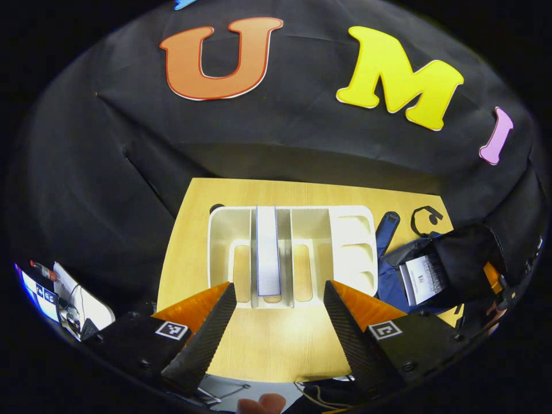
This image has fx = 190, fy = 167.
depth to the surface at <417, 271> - 377 millimetres.
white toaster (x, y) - No white toaster in this image.
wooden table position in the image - <262, 345>
